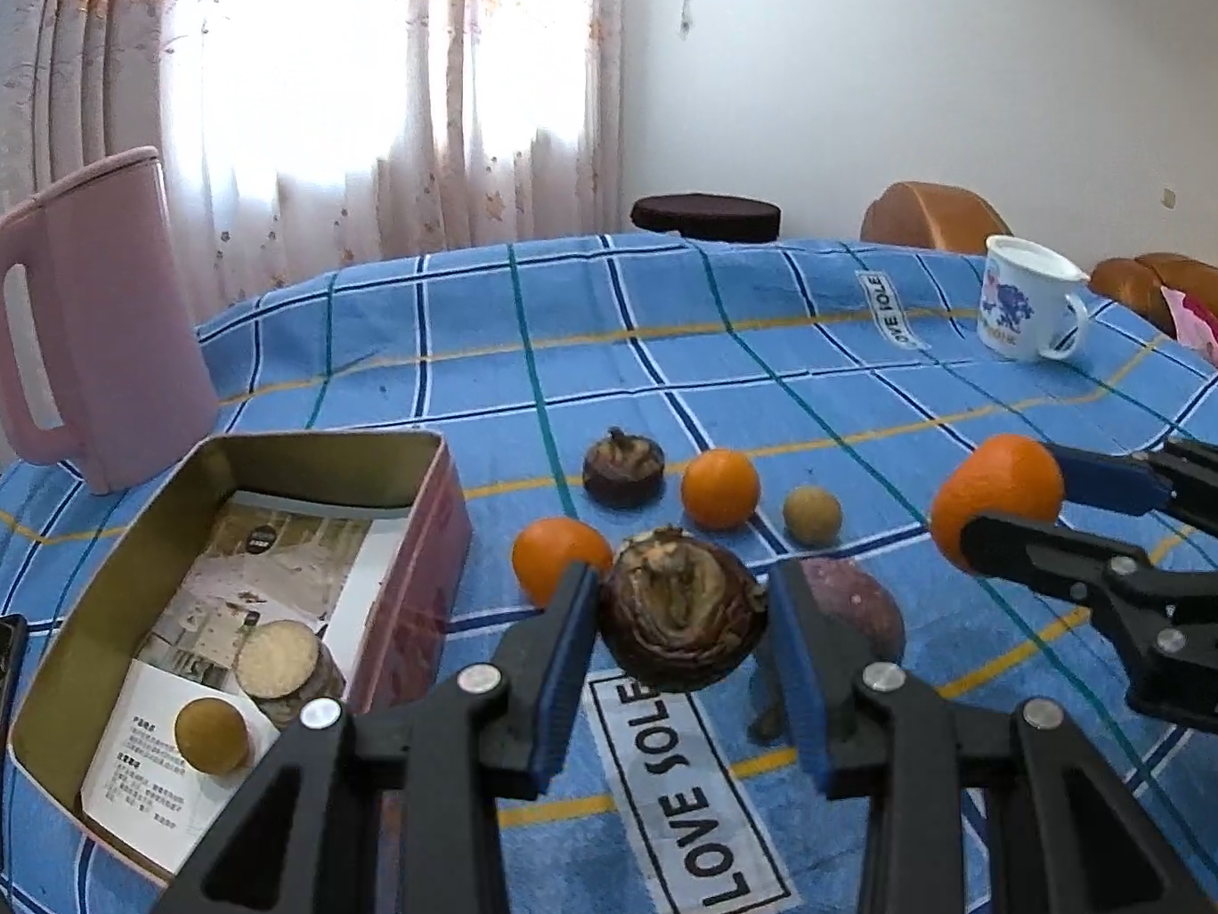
Prompt: Suppose a sound pulse were emitted from the camera. Which would it hit sooner, the small tan round fruit seen at (809, 510) or the small round brown fruit seen at (680, 606)?
1: the small tan round fruit
2: the small round brown fruit
Response: 2

Prompt: Would the small round brown fruit seen at (680, 606) need a longer hook than the small tan round fruit seen at (809, 510) to pull it in to the camera?
1: no
2: yes
Response: 1

